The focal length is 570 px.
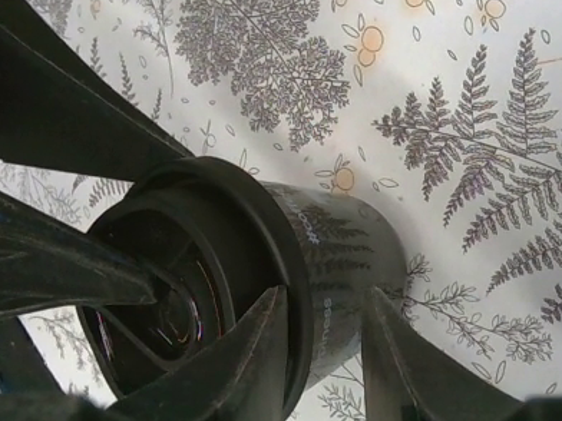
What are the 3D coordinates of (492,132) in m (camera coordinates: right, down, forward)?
(0.079, -0.029, 0.204)

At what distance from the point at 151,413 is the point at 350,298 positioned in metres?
0.113

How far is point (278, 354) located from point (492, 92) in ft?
0.453

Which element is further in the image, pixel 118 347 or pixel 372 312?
pixel 118 347

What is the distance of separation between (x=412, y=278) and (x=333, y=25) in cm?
11.5

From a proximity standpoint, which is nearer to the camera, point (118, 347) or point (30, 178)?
point (118, 347)

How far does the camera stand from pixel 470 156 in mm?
210

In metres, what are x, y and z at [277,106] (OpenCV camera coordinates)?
(-0.001, -0.049, 0.270)

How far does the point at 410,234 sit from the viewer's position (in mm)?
228

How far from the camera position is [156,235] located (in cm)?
16.5

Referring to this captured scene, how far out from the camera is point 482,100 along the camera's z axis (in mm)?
206

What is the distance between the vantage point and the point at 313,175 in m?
0.259

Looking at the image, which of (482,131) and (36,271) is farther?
(482,131)

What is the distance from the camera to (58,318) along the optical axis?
0.412 m

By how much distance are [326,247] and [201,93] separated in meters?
0.163

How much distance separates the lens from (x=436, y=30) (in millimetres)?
216

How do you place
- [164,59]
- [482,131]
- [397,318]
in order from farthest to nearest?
[164,59] > [482,131] > [397,318]

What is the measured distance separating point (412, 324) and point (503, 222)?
5.8 centimetres

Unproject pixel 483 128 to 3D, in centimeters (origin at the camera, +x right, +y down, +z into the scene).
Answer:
(7.6, -3.1, 20.6)

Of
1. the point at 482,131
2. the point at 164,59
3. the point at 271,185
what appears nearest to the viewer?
the point at 271,185

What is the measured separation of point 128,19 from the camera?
34.1cm

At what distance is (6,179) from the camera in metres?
0.449

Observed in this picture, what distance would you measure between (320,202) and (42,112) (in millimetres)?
94
